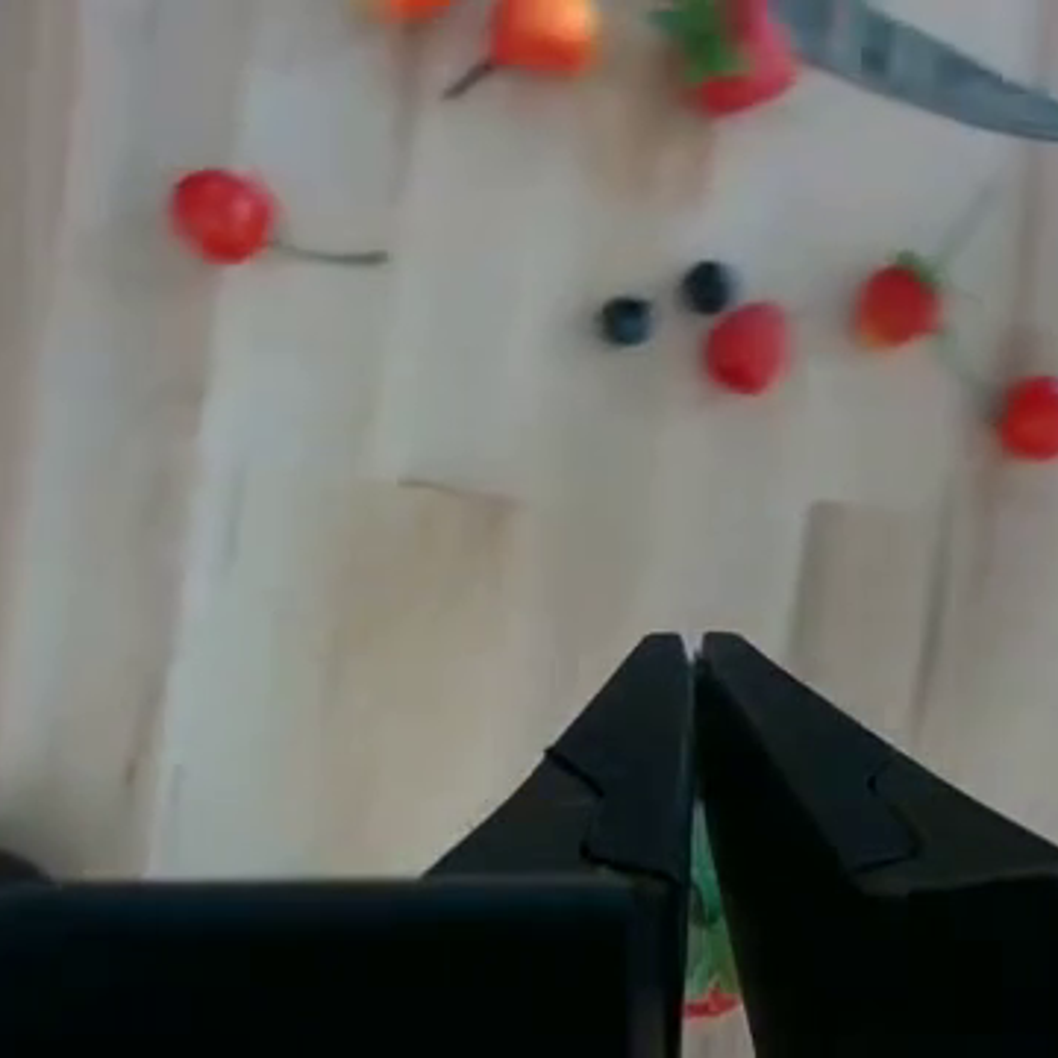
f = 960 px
Given a maximum jaw aperture of 2 inches, is the strawberry seen at [747, 342] narrow enough to be grasped between the jaws?
Options: No | Yes
Yes

Tell me whether the small dark berry seen at [706, 289] is left or right of the slim knife seen at [865, 45] in the image.
Options: left | right
left

What is the camera-frame offset (left/right, up/down, forward/back) of the strawberry seen at [747, 342] relative to the small dark berry seen at [706, 289]?
0.4 inches to the right; 0.6 inches down; 0.2 inches back

Toward the strawberry seen at [747, 342] in the image: is the slim knife seen at [865, 45] moved up or down?
Options: down | up
down

